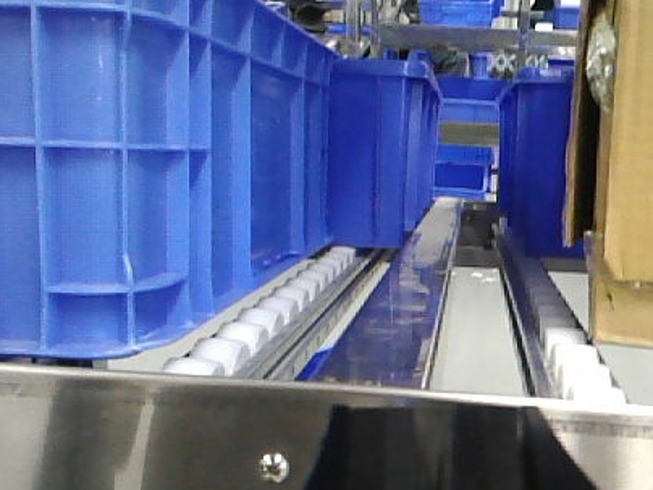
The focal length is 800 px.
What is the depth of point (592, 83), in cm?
41.2
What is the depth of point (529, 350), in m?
0.468
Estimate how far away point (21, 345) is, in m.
0.309
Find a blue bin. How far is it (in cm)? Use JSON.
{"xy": [382, 144], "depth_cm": 74.5}
